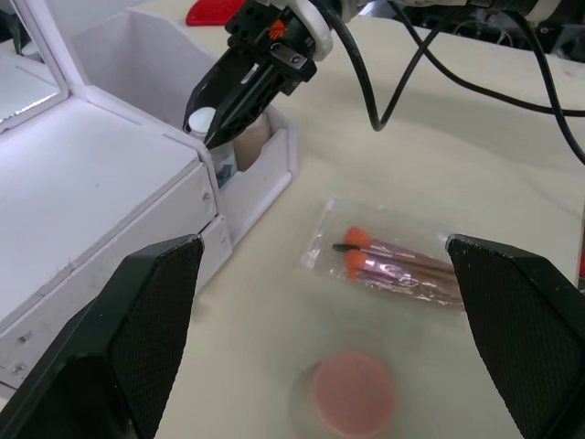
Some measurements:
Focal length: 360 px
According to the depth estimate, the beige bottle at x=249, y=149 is 324mm from the camera.
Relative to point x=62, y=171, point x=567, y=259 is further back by 84mm.
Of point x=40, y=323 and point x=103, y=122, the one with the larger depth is point x=103, y=122.
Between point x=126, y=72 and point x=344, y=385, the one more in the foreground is point x=344, y=385.
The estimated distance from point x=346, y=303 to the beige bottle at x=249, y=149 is 157mm.
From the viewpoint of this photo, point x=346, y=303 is 293mm away.
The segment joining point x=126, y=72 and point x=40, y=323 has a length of 273mm.
